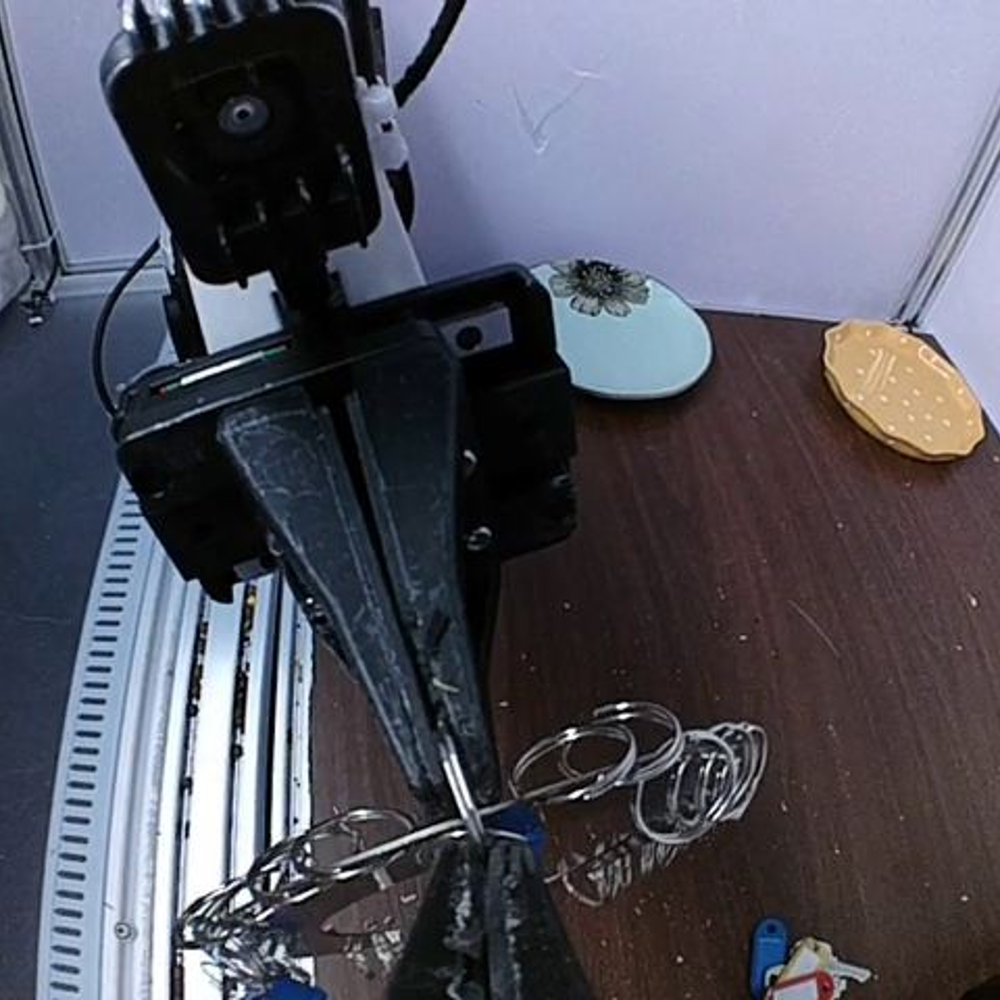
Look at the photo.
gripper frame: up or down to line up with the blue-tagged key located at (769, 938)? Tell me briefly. It's down in the gripper's frame.
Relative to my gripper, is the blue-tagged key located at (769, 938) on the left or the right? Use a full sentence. The lateral correction needed for the blue-tagged key located at (769, 938) is to the right.
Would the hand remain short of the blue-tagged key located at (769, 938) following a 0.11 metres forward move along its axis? yes
